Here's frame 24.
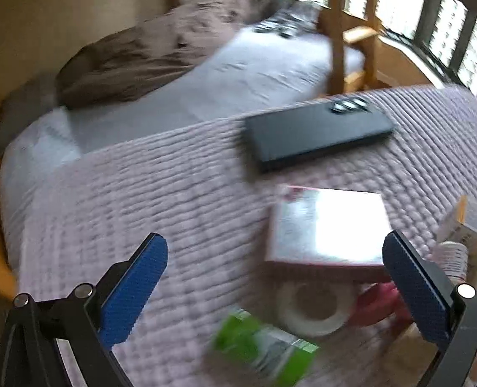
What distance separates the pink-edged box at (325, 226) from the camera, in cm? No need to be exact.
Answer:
Estimated at 15cm.
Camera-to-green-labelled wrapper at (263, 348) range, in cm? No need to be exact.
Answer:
Approximately 12cm.
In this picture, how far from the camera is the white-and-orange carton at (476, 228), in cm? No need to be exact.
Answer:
That's 12cm.
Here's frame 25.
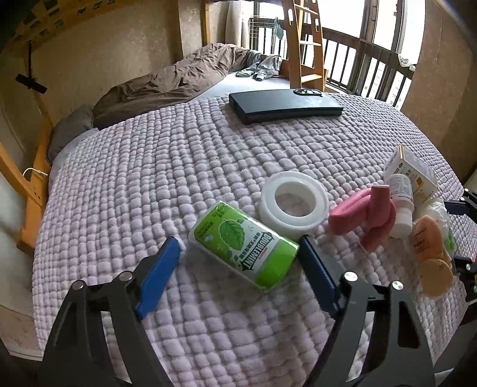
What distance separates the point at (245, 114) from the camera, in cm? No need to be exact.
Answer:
Roughly 20cm from the viewpoint.
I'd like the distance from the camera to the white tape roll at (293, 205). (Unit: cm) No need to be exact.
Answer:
14cm or so.
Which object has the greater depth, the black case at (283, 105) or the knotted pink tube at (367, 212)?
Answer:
The black case is the farther one.
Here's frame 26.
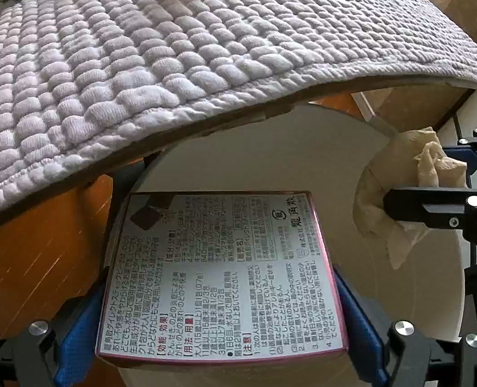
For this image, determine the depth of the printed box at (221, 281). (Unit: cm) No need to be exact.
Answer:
Close to 9cm.
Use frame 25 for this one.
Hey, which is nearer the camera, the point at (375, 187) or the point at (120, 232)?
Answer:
The point at (375, 187) is nearer.
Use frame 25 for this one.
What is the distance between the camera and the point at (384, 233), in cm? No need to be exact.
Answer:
Its depth is about 10cm.
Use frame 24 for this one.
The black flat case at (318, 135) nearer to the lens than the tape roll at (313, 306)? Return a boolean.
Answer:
False
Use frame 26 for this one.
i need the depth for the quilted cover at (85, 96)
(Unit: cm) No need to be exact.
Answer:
About 8cm.
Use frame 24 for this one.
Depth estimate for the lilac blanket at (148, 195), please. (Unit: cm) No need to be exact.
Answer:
It's roughly 21cm from the lens.
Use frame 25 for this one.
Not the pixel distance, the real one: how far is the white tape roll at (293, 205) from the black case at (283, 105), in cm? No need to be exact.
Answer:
Around 14cm.
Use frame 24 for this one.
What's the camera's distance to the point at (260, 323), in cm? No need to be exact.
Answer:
About 13cm from the camera.
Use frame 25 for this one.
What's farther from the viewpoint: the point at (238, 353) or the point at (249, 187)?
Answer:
It's the point at (249, 187).
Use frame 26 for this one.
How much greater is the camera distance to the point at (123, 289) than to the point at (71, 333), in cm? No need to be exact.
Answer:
Looks like 2cm.
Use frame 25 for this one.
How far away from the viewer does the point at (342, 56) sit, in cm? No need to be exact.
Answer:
126cm.
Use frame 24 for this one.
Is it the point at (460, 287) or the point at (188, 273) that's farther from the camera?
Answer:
The more distant is the point at (188, 273).
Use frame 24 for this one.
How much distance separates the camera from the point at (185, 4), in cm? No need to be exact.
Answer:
About 155cm.
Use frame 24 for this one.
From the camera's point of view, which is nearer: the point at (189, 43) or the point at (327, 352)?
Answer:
Pretty sure it's the point at (327, 352).
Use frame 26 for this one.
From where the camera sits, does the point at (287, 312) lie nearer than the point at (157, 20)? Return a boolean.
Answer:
True
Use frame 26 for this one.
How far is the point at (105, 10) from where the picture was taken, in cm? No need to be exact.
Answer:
That's 11cm.
